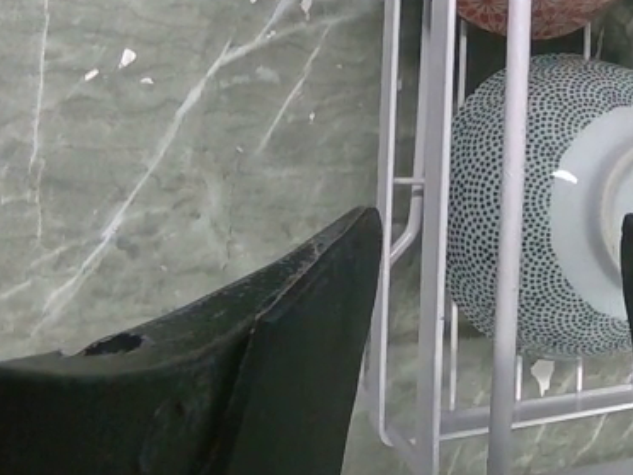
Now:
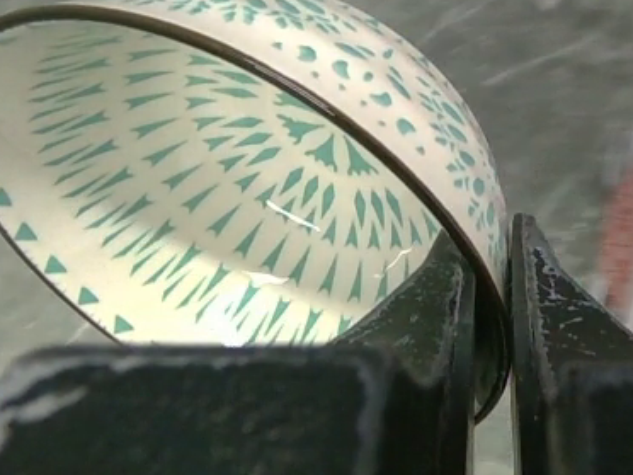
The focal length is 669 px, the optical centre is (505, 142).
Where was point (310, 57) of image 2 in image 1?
moved
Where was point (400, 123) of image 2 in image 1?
moved
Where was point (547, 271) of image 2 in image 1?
on the gripper
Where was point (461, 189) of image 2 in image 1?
moved
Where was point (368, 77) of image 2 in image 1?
moved
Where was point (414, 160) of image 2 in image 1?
moved
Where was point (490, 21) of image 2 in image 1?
out of view
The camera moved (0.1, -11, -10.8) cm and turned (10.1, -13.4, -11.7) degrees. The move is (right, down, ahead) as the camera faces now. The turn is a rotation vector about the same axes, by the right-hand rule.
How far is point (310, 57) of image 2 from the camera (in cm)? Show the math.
Match in image 1: it moved, so can't triangulate
Depth by eye ≈ 10.4 cm
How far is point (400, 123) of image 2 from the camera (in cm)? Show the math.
Match in image 1: it moved, so can't triangulate
Depth by eye ≈ 10.6 cm
